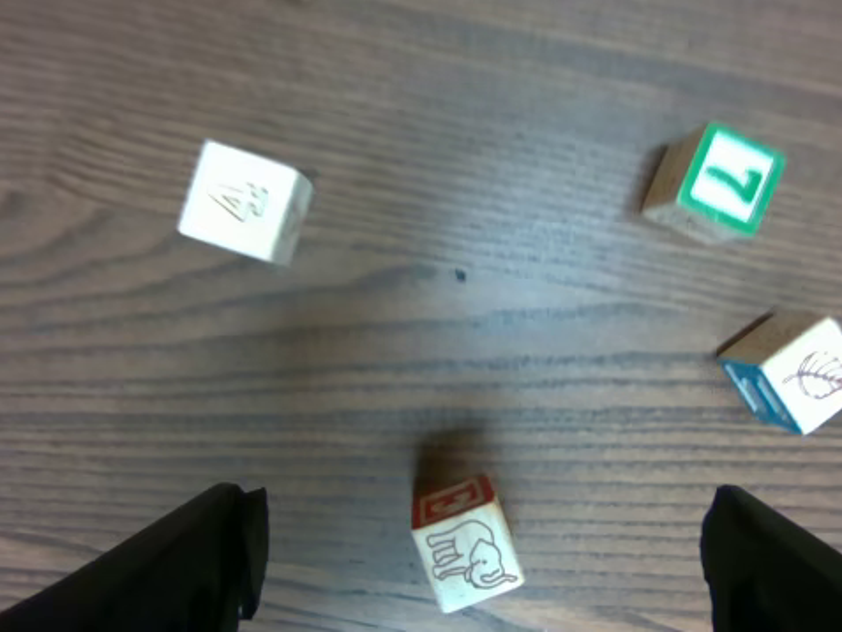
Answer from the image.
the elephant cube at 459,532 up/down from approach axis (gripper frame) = 2.8 in down
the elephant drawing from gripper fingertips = 4.1 in
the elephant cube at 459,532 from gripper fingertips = 3.8 in
